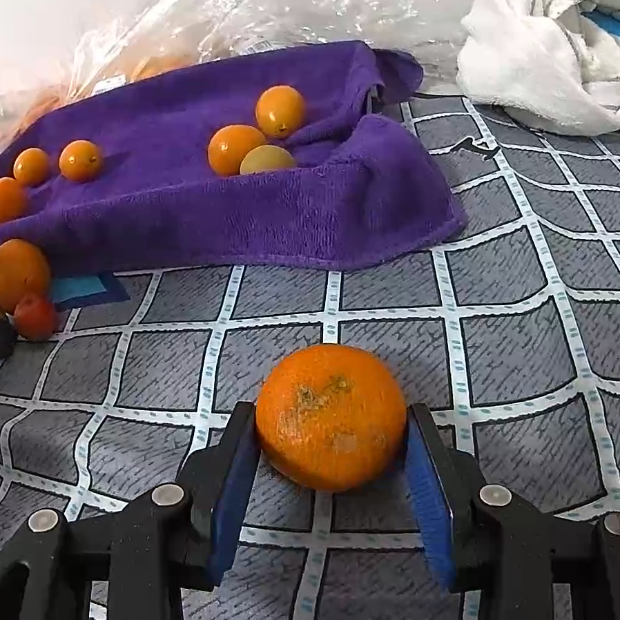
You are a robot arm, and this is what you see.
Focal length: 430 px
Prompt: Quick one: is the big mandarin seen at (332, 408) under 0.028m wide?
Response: Nope

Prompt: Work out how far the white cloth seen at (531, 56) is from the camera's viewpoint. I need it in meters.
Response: 0.197m

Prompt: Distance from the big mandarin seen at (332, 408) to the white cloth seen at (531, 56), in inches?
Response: 9.0in

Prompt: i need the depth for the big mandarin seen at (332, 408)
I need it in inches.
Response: 4.0in

